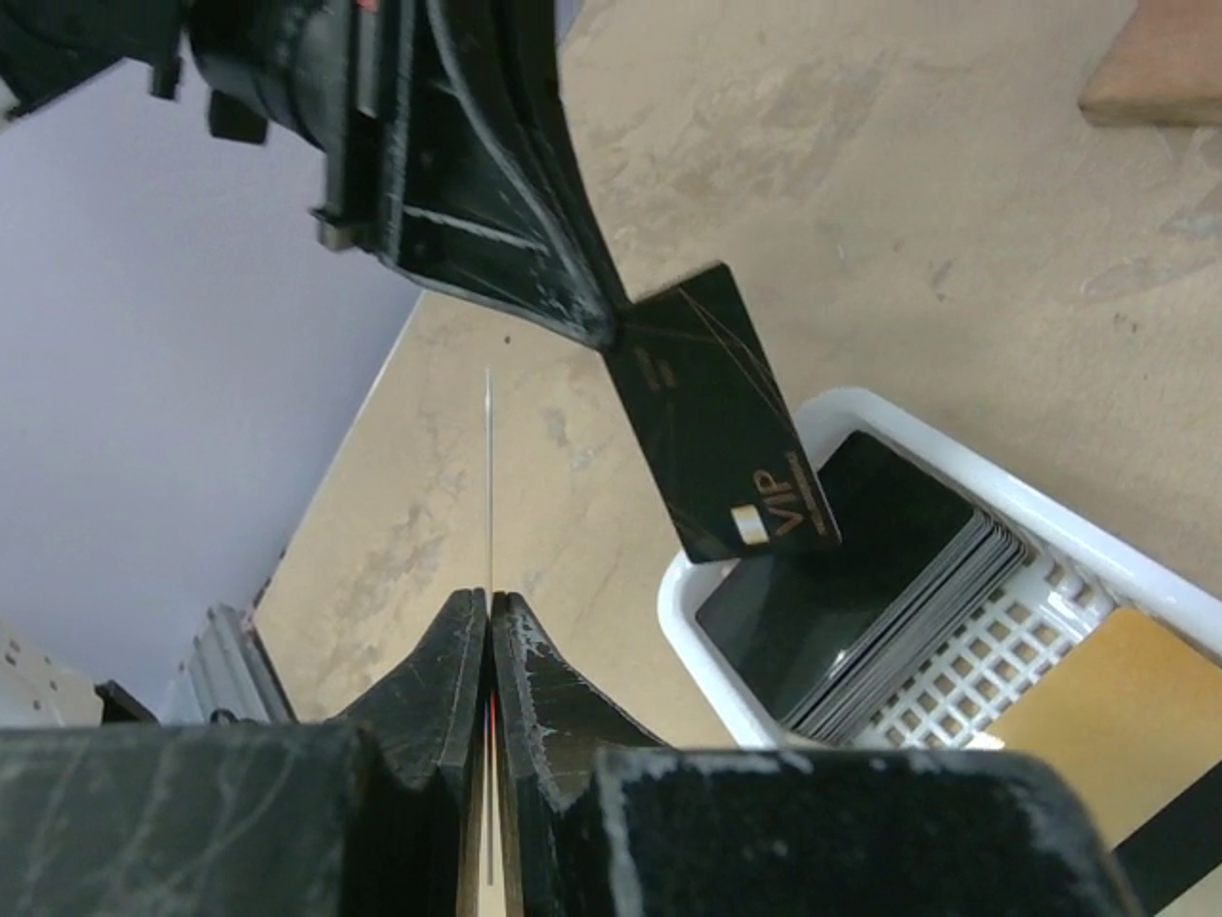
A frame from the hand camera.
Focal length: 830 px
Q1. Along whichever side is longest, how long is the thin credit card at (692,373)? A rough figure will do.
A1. 85 millimeters

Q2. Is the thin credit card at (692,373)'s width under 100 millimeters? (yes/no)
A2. yes

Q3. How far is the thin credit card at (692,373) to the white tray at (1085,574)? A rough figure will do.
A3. 114 millimeters

